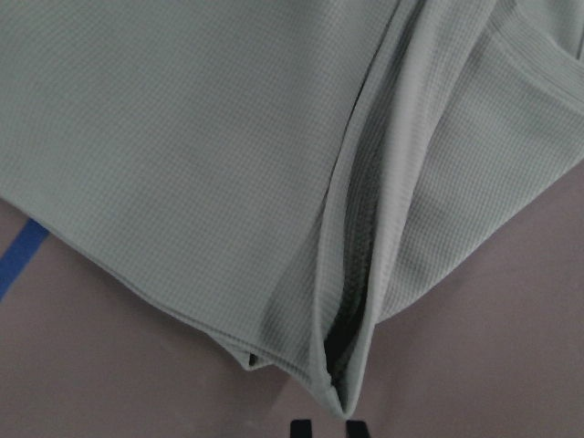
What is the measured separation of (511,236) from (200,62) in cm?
16.0

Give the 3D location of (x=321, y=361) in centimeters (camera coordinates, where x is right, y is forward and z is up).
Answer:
(1.1, 16.5, -5.6)

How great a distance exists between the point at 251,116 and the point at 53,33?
0.279 feet

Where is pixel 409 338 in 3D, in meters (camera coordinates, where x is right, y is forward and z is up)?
(0.052, 0.189, -0.054)

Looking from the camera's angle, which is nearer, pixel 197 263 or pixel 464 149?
pixel 197 263

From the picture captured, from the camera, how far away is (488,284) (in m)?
0.194

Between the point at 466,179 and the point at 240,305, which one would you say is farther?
the point at 466,179

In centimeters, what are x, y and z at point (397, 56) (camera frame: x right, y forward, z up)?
(4.6, 18.8, 7.2)

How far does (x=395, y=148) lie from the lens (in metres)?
0.185

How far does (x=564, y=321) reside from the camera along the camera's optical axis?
0.655ft

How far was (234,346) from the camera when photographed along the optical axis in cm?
17.2

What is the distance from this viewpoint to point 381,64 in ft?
0.613

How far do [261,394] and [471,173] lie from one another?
13.5 centimetres

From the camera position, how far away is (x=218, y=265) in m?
0.172

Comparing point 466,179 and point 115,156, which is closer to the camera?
point 115,156

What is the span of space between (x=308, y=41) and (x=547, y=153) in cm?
12.3

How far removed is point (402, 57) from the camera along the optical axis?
0.188 m

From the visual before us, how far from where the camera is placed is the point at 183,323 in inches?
6.98

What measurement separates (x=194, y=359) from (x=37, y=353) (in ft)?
0.205

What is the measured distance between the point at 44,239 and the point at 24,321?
0.112 ft

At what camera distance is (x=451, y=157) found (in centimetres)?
19.1
